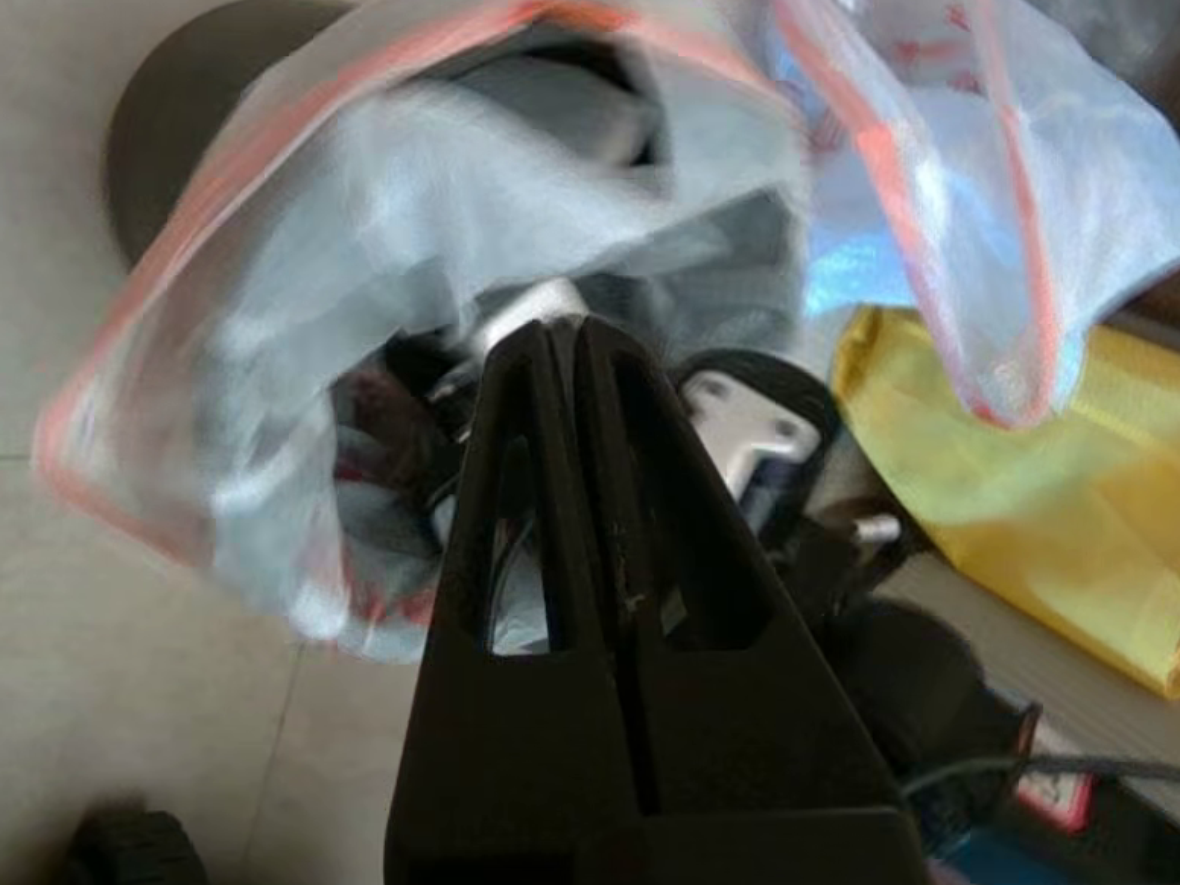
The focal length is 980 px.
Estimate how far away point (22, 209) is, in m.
0.507
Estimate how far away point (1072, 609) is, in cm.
76.8
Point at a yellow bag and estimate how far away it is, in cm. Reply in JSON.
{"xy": [1142, 516], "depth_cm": 70.4}
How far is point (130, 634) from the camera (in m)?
0.640
